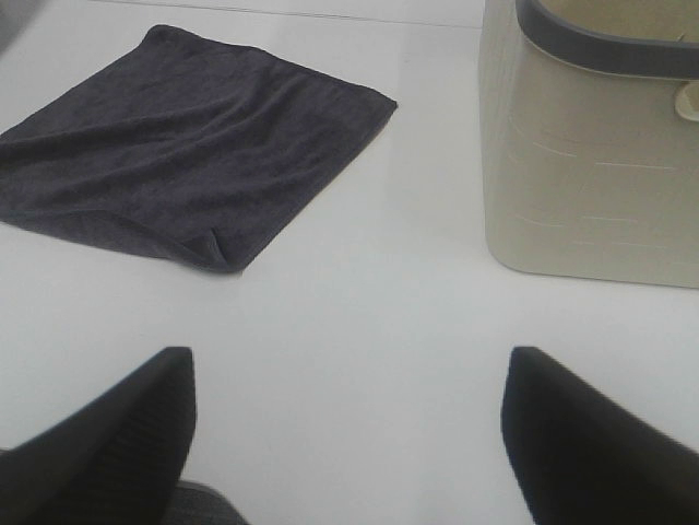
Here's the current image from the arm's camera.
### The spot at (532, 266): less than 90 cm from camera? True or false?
true

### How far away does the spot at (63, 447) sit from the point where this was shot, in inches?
3.0 in

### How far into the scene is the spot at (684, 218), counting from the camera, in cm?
35.8 cm

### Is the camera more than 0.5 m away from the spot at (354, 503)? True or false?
false

